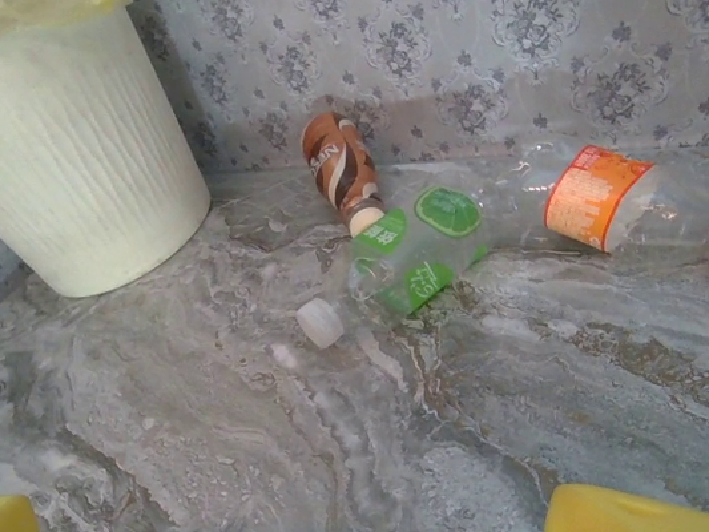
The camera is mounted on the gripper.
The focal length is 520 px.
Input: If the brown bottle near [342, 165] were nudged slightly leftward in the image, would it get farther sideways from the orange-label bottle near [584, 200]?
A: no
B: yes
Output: B
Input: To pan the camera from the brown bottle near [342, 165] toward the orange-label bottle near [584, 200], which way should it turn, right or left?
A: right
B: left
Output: A
